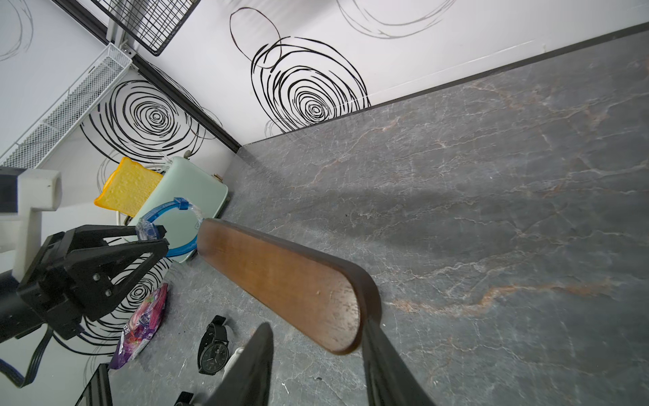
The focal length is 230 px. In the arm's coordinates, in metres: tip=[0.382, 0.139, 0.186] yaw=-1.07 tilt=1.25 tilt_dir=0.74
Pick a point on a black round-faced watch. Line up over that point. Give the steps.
Black round-faced watch: at (213, 348)
Spot straight below the gripper: (352, 344)
Offset right in the image ~ -0.307 m
Offset up in the image ~ 0.044 m
Image right, in the arm's axes = (cos(yaw), sin(yaw)) = (cos(-1.07), sin(-1.07)) = (0.480, -0.877)
Image up, in the arm's axes = (-sin(yaw), cos(yaw)) = (0.877, 0.480)
Move = offset right * image right + offset up * image up = -0.307 * (0.480, -0.877) + 0.044 * (0.877, 0.480) = (-0.109, 0.290) m
Goal = tip + move = (0.382, 0.139) + (-0.109, 0.290) = (0.273, 0.429) m
Length of the move = sqrt((-0.109)**2 + 0.290**2) = 0.310 m
Lined up already (within 0.02 m)? 0.310 >= 0.02, so no
